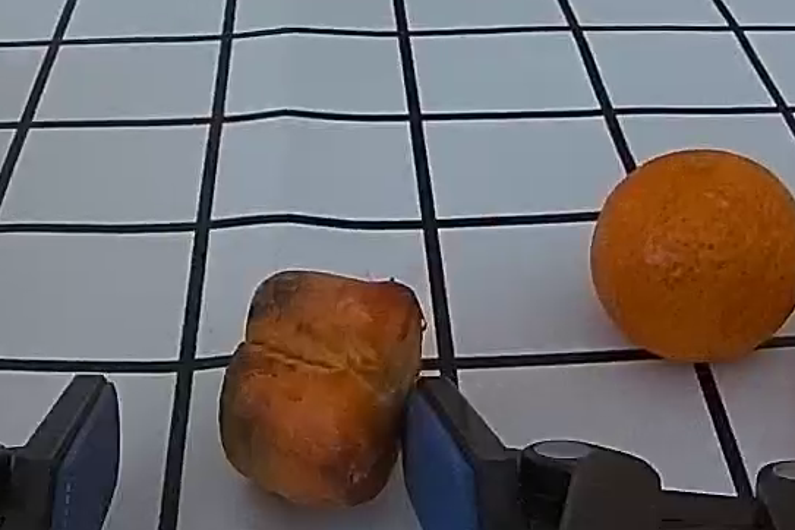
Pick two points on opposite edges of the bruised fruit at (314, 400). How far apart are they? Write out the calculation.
Physical size ≈ 3.2 cm
Endpoints: (288, 501), (348, 275)
Size in the image = √((348 − 288)² + (501 − 275)²) = 234 px
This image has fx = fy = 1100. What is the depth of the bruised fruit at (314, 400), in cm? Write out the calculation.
Depth = focal length × physical size / size in the image = 1100 × 3.2 / 234 = 15.0 cm
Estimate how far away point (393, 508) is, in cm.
16.7
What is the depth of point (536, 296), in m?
0.206
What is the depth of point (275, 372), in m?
0.143
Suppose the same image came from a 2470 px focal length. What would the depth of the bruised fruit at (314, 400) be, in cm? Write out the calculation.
Depth = focal length × physical size / size in the image = 2470 × 3.2 / 234 = 33.8 cm
